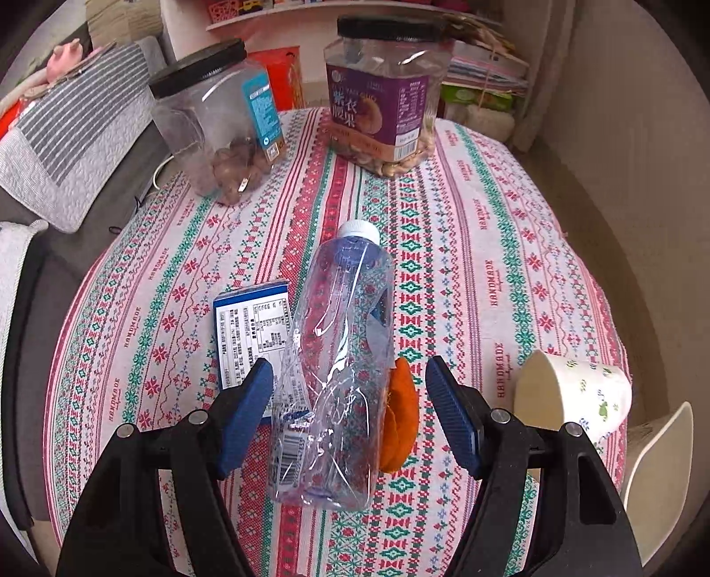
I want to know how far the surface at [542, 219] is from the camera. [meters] 0.232 m, roughly.
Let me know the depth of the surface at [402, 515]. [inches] Maybe 5.2 in.
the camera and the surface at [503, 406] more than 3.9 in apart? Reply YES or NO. YES
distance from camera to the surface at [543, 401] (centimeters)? Looks like 12.6 cm.
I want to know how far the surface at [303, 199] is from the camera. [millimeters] 254 mm from the camera.
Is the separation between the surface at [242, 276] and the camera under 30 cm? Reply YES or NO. YES
